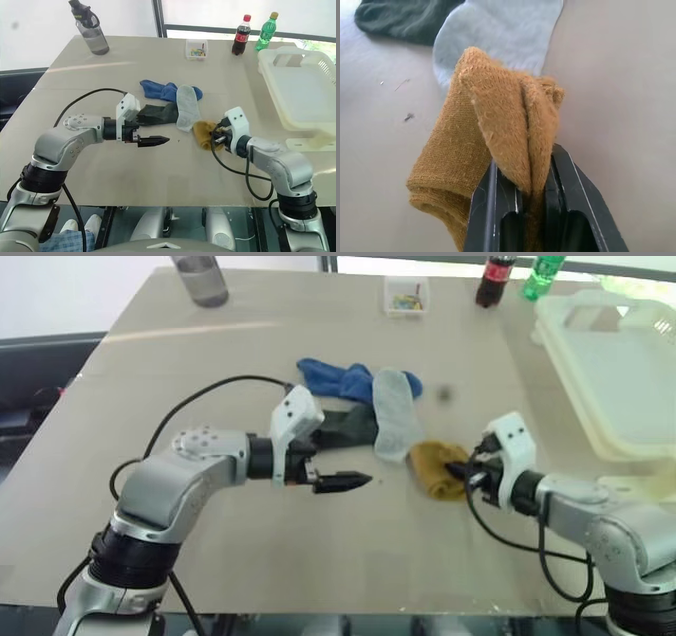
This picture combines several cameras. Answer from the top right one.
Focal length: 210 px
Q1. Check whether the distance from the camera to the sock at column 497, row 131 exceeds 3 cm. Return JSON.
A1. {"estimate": true}

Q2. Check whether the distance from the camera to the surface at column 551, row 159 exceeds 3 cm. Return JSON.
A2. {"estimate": true}

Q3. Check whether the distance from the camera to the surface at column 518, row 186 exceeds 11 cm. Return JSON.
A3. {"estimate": false}

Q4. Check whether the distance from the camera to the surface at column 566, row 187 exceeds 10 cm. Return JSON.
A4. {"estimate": false}

